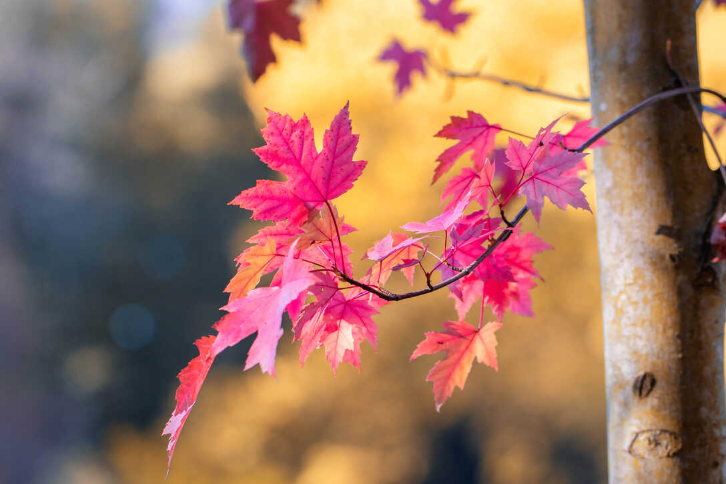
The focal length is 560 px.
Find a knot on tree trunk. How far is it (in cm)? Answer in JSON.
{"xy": [654, 444], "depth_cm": 42.2}
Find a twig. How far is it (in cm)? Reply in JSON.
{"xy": [444, 282], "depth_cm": 32.8}
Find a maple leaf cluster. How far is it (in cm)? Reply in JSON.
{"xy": [361, 298], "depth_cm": 38.5}
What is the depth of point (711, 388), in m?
0.428
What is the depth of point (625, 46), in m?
0.471
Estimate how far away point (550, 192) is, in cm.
37.3
